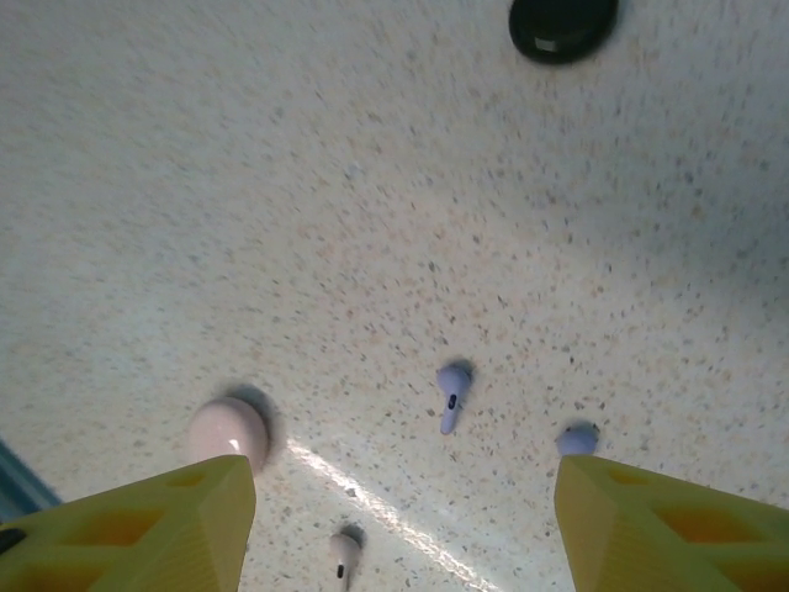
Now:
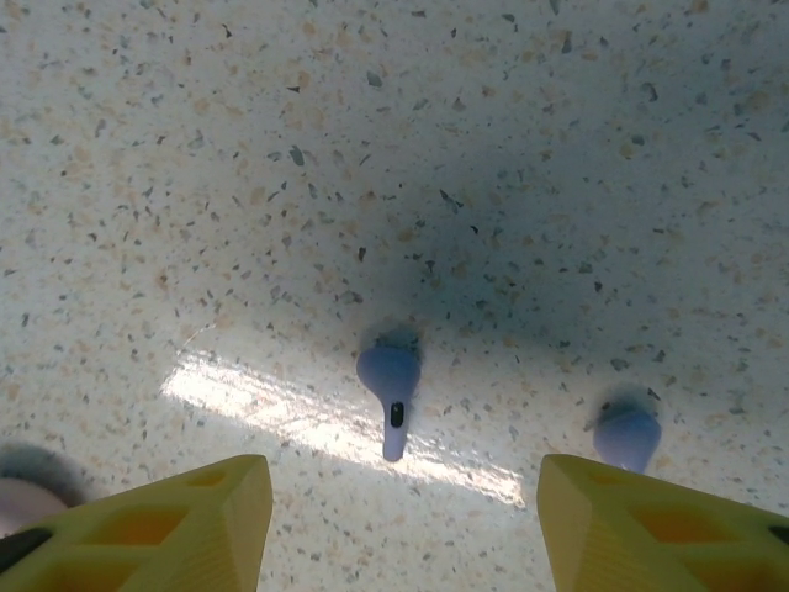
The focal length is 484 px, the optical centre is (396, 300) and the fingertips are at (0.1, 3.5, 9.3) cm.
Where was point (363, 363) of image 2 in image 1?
[440, 374]
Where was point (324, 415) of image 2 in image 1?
[413, 401]
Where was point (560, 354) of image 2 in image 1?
[546, 393]
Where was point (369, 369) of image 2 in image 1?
[443, 377]
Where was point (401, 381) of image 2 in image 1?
[458, 386]
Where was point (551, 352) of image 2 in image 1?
[542, 391]
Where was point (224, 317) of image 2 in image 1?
[376, 338]
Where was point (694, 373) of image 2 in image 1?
[621, 420]
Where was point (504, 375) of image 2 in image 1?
[514, 399]
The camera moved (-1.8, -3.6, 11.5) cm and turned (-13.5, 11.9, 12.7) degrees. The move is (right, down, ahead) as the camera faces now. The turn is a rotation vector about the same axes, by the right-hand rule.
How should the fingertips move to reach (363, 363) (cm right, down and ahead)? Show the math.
Match in image 1: (440, 374)
Lens distortion: small
Corrected for the turn = (440, 374) rotated by (13.5, -11.9, -12.7) degrees = (342, 260)
Parallax in y = 260 − 363 = -103 px
Pixels from centre = 260 − 300 = -40 px
Depth = (focal length × move down − pixels from centre × move ahead) ÷ parallax = (484 × (-3.6) − (-40) × 11.5) ÷ (-103) = (-1742.4 − (-460)) ÷ (-103) = -1282.4 ÷ (-103) = 12.5 cm
Right of the camera = (x − centre x) × depth ÷ focal length = (363 − 396) × 12.5 ÷ 484 = -0.9 cm
Down from the camera = (y − centre y) × depth ÷ focal length = (363 − 300) × 12.5 ÷ 484 = 1.6 cm
Offset = (right, down, depth) − fingertips = (-0.9, 1.6, 12.5) − (0.1, 3.5, 9.3) = (-1.0, -1.9, 3.2) cm
Between the fingers? no
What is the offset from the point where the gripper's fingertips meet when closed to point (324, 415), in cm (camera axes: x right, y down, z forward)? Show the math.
Match in image 1: (413, 401)
Lens distortion: small
Corrected for the turn = (413, 401) rotated by (13.5, -11.9, -12.7) degrees = (322, 292)
Parallax in y = 292 − 415 = -123 px
Pixels from centre = 292 − 300 = -8 px
Depth = (focal length × move down − pixels from centre × move ahead) ÷ parallax = (484 × (-3.6) − (-8) × 11.5) ÷ (-123) = (-1742.4 − (-92)) ÷ (-123) = -1650.4 ÷ (-123) = 13.4 cm
Right of the camera = (x − centre x) × depth ÷ focal length = (324 − 396) × 13.4 ÷ 484 = -2.0 cm
Down from the camera = (y − centre y) × depth ÷ focal length = (415 − 300) × 13.4 ÷ 484 = 3.2 cm
Offset = (right, down, depth) − fingertips = (-2.0, 3.2, 13.4) − (0.1, 3.5, 9.3) = (-2.1, -0.3, 4.1) cm
Between the fingers? no
